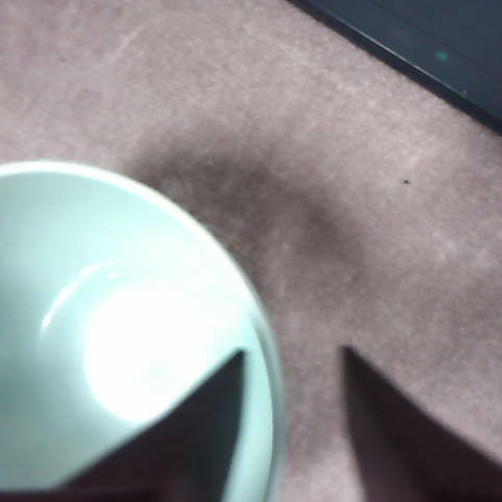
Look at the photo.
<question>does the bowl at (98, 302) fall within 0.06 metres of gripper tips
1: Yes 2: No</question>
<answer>2: No</answer>
